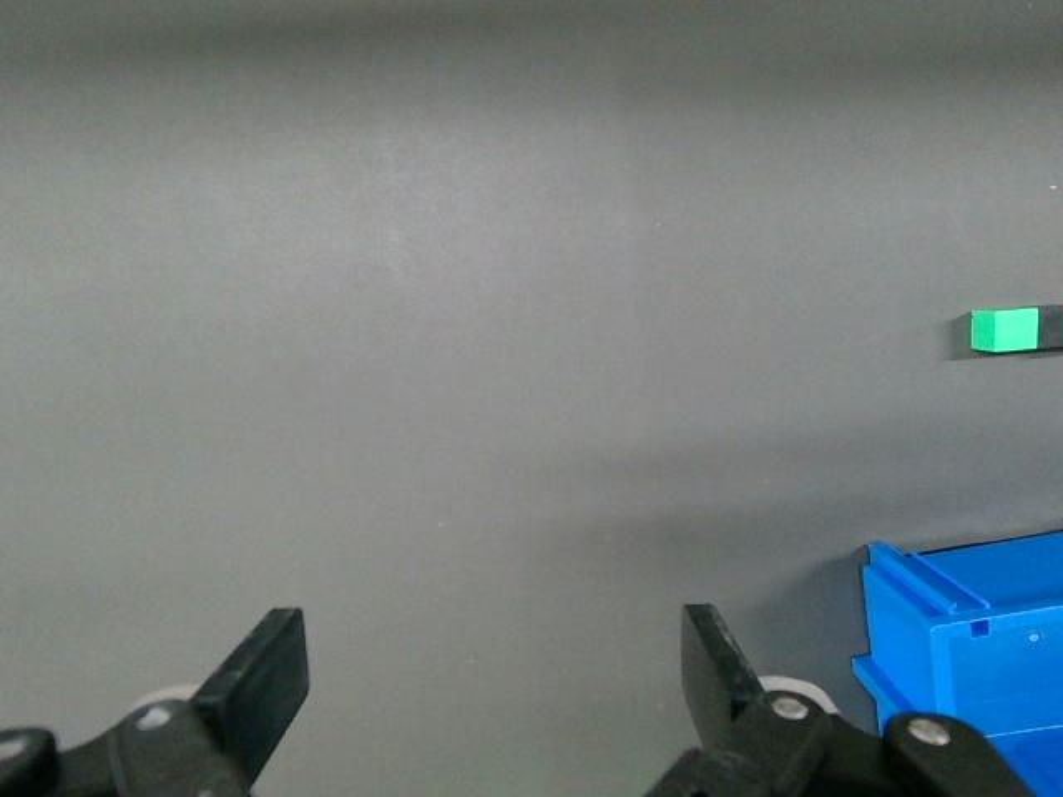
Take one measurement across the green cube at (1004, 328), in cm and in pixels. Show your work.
Actual size ≈ 3.7 cm
Edge pixels: (1004, 309), (1004, 352)
Size in pixels = 352 - 309 = 43 px
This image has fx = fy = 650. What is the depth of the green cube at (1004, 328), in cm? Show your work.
Depth = focal length · actual size / size in pixels = 650 · 3.7 / 43 = 55.9 cm
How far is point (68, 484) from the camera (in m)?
0.61
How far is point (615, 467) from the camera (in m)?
0.60
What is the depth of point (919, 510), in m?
0.60
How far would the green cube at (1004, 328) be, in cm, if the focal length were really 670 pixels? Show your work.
Depth = focal length · actual size / size in pixels = 670 · 3.7 / 43 = 57.7 cm
